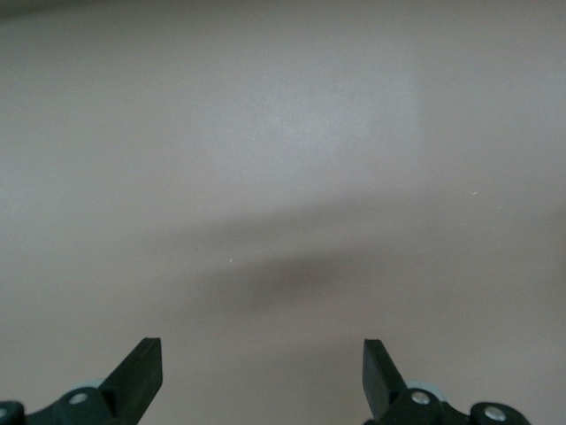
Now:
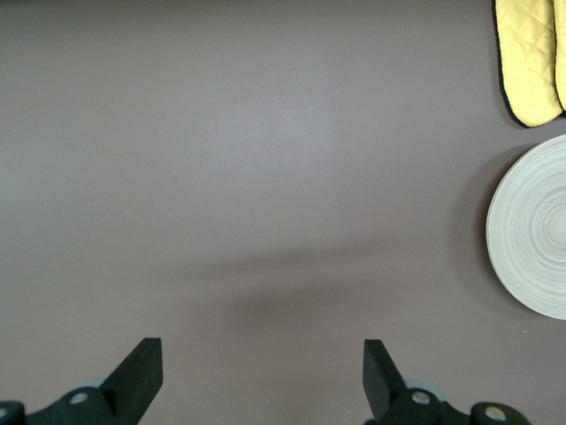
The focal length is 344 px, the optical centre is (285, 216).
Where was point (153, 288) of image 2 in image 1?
[216, 345]
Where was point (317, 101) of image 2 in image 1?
[406, 114]
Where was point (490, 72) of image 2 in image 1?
out of view
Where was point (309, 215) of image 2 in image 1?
[398, 252]
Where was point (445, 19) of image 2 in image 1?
out of view
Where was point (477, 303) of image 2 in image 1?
out of view
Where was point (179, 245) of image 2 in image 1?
[243, 295]
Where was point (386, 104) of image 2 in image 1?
[492, 114]
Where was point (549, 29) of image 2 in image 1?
out of view
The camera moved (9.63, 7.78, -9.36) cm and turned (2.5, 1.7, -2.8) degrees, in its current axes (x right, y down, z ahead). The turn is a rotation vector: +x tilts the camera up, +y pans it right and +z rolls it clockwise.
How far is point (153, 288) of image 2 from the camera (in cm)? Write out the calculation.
In image 1: (216, 345)
Lens distortion: small
With the camera's turn undone = (216, 345) rotated by (-2.5, -1.7, 2.8) degrees = (197, 359)
Disparity in y = 359 - 288 = 71 px
Pixels from centre = 359 - 216 = 143 px
Depth = (focal length * move down - pixels from centre * move ahead) / disparity = (344 * 7.78 - 143 * (-9.36)) / 71 = (2676.32 - (-1338.48)) / 71 = 4014.8 / 71 = 56.5 cm
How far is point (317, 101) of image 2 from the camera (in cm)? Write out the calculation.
In image 1: (406, 114)
Lens distortion: small
With the camera's turn undone = (406, 114) rotated by (-2.5, -1.7, 2.8) degrees = (398, 137)
Disparity in x = 398 - 317 = 81 px
Pixels from centre = 398 - 285 = 113 px
Depth = (focal length * move right - pixels from centre * move ahead) / disparity = (344 * 9.63 - 113 * (-9.36)) / 81 = (3312.72 - (-1057.68)) / 81 = 4370.4 / 81 = 54.0 cm
